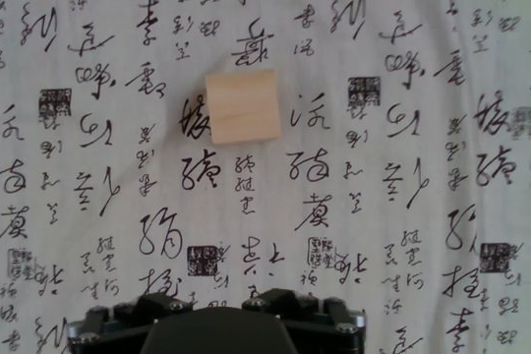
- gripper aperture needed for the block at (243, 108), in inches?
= 2.4
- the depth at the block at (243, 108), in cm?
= 38.4
